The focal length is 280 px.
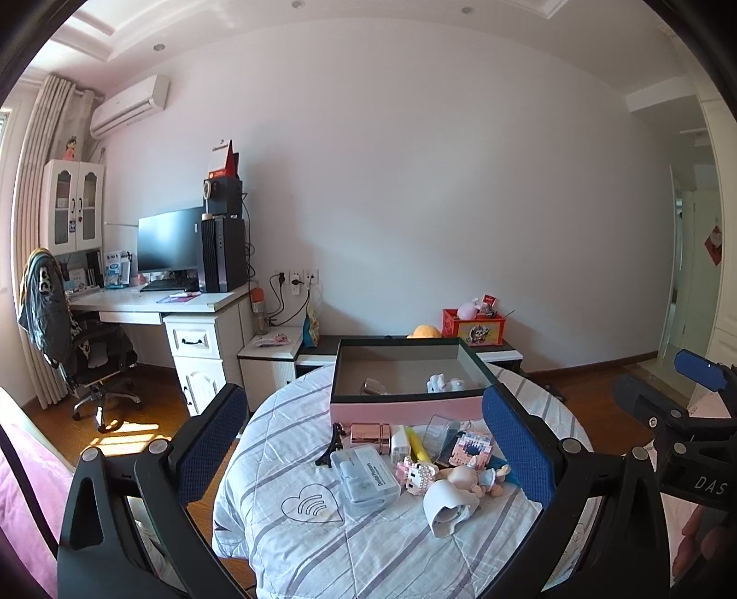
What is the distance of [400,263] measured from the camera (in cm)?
160.2

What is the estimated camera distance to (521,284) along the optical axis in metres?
1.637

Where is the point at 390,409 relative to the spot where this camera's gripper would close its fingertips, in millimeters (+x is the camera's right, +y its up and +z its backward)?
(43, -126, -278)

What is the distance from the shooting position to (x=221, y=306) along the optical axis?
1.147 meters

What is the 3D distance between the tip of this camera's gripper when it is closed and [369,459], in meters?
0.235

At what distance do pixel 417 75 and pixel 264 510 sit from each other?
2054 millimetres

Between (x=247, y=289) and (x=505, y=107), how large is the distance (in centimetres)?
200.4

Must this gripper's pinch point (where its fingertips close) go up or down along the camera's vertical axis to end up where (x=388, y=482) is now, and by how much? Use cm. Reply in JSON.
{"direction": "down", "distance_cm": 16.4}

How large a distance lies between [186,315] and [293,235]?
752 millimetres

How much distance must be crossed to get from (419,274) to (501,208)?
677 mm

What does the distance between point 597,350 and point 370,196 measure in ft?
7.225

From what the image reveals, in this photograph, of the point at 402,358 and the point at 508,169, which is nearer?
the point at 402,358

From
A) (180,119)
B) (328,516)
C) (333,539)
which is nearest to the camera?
(333,539)

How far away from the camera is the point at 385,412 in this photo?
410 millimetres

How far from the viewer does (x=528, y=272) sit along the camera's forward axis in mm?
1621

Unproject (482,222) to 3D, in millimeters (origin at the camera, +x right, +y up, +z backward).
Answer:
(723, 489, -1554)

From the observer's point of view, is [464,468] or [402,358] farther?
[402,358]

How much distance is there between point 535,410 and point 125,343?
2007 mm

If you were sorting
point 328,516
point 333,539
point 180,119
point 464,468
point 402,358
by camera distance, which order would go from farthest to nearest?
point 180,119 → point 402,358 → point 464,468 → point 328,516 → point 333,539

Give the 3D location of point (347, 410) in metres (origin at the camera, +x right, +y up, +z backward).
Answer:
(-0.023, -0.161, -0.409)

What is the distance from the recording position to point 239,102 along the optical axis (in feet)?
4.461

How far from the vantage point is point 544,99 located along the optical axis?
1.341 metres

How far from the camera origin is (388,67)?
4.359ft

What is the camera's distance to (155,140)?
1380 millimetres

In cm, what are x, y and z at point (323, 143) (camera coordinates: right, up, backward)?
(-22.7, 92.1, -144.6)

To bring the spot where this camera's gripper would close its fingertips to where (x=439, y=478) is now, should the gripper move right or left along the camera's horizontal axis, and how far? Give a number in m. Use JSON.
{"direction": "right", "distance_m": 0.093}

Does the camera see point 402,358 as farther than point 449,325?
No
